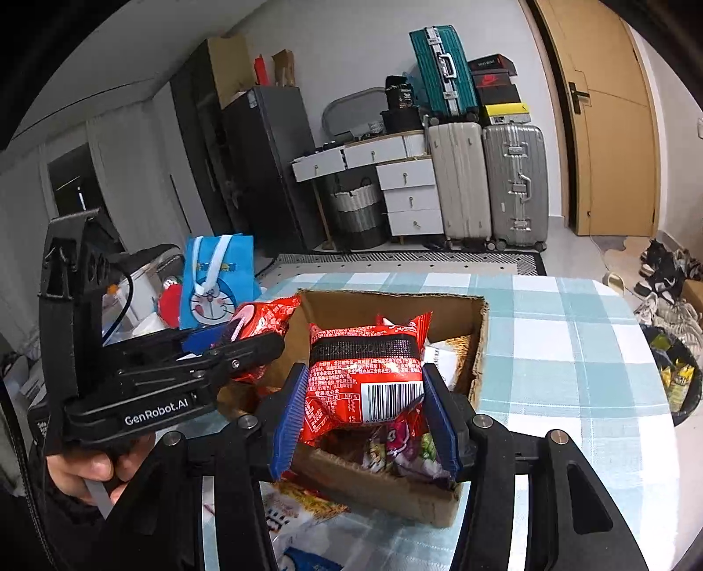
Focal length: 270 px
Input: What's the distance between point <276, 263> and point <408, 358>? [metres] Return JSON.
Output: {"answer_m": 2.16}
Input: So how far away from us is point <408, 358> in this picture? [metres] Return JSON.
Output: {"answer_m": 0.11}
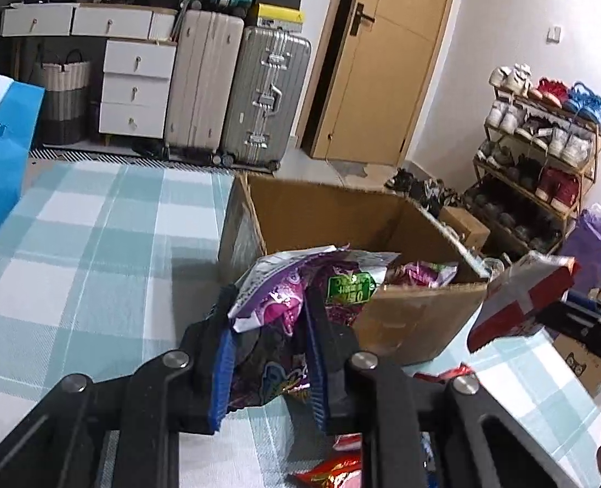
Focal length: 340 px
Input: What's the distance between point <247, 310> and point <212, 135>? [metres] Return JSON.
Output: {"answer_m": 1.66}
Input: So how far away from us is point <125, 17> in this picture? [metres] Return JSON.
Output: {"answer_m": 1.13}
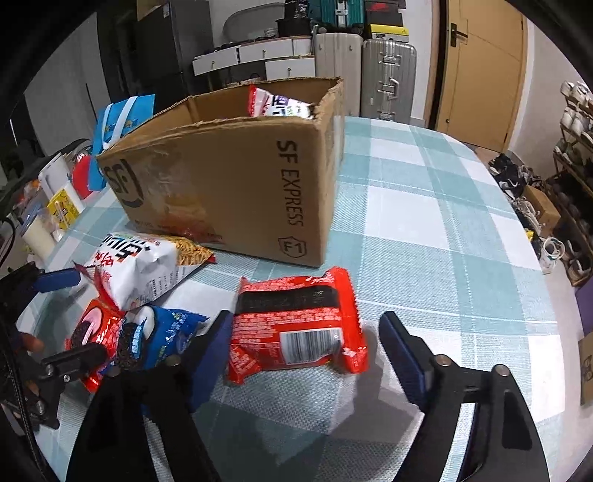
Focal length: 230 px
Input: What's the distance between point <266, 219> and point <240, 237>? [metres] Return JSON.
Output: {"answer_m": 0.03}
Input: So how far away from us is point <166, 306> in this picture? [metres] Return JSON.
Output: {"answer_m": 0.14}
